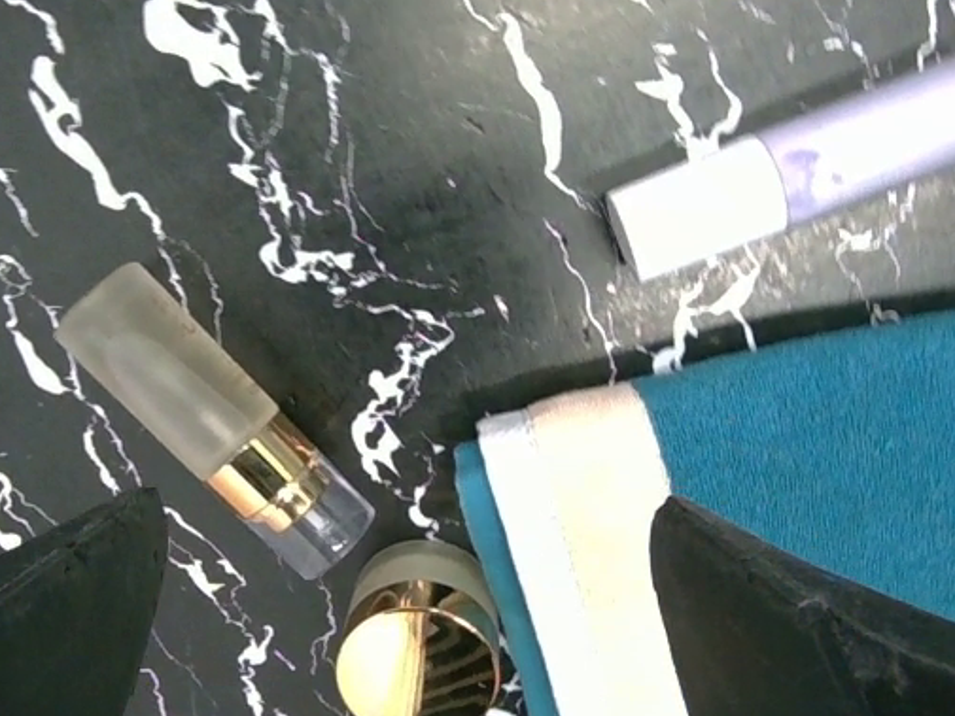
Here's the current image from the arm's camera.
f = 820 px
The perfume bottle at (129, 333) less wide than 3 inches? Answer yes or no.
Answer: yes
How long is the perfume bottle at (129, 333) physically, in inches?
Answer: About 4.6 inches.
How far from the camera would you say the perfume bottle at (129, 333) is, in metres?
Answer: Maybe 0.258 metres.
